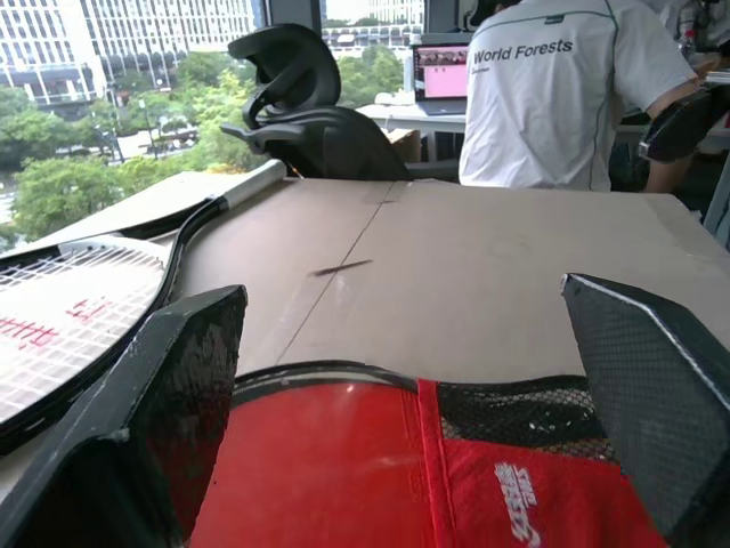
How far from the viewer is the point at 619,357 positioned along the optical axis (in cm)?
7.9

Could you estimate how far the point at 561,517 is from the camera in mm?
194

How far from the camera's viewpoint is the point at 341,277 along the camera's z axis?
0.42 metres

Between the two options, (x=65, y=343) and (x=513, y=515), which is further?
(x=65, y=343)

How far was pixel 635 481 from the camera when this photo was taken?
0.07 m

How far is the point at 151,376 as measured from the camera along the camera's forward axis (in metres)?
0.06

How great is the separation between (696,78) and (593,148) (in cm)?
21.7

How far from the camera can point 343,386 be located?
27.9cm

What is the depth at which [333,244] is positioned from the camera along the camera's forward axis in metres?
0.48

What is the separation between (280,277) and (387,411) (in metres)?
0.20

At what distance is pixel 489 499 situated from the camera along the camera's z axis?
205 millimetres

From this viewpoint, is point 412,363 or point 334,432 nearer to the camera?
point 334,432

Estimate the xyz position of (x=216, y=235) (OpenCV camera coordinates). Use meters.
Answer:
(-0.171, -0.049, 0.517)

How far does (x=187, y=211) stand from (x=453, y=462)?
43.3 cm

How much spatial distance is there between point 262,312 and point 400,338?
0.12m

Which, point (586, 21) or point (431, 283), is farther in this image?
point (586, 21)

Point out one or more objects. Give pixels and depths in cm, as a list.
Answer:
- person (559, 90): 91.3 cm

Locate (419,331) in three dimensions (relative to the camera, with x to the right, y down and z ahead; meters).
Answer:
(0.041, 0.040, 0.343)
